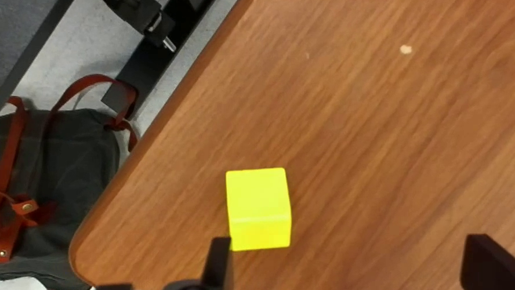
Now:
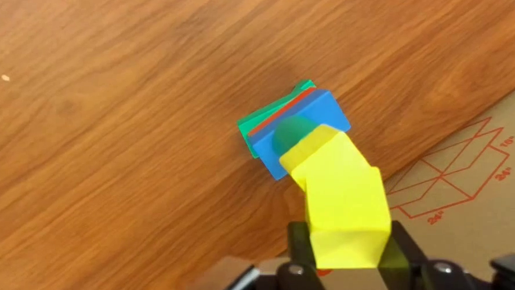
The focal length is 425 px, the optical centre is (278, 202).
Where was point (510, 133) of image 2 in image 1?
out of view
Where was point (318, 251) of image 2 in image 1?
moved
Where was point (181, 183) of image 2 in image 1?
out of view
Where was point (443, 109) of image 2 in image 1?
out of view
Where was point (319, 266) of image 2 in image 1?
moved
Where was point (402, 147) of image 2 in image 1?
out of view
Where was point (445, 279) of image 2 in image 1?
on the gripper
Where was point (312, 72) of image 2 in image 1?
out of view
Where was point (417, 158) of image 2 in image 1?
out of view
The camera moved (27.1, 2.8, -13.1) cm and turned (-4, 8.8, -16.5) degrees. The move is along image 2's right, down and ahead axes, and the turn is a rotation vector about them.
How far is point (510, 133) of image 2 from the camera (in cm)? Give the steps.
Match in image 1: out of view, so can't triangulate
Depth: about 38.6 cm
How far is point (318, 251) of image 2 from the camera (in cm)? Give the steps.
Match in image 1: it moved, so can't triangulate
Depth: about 16.9 cm
